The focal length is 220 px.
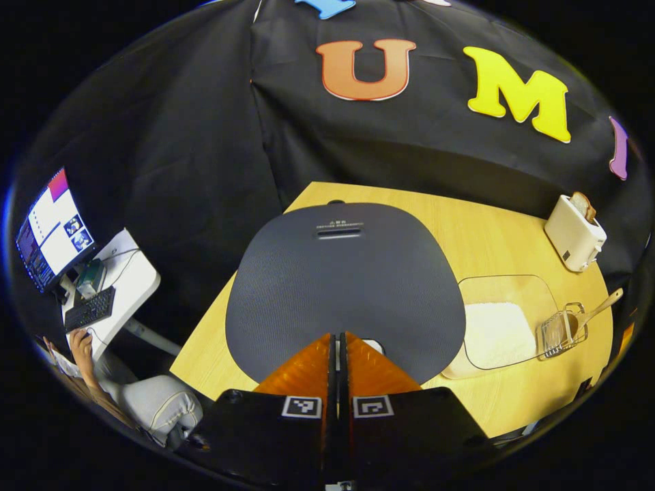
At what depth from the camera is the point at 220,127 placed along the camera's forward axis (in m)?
0.61

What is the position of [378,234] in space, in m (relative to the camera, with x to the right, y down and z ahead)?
(0.053, -0.014, 0.223)

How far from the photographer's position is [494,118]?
35.1cm

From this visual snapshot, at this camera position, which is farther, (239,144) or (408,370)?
(239,144)

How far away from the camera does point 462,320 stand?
0.14 m

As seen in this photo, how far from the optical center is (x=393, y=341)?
0.446 feet

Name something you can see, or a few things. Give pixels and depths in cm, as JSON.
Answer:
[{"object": "rice cooker", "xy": [342, 280], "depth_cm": 18.4}]

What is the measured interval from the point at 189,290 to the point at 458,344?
103.9 cm

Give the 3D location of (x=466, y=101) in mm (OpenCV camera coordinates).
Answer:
(364, -448, 365)

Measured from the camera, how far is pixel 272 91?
57.2cm

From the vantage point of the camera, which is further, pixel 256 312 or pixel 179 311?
pixel 179 311

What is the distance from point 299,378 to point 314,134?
0.76 metres

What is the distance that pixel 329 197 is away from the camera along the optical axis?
2.255 ft

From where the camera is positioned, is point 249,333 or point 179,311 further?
point 179,311

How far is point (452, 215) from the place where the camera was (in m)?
0.55

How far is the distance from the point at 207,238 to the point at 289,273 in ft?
2.54

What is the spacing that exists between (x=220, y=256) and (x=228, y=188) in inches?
13.41

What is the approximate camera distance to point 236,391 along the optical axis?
0.06 m
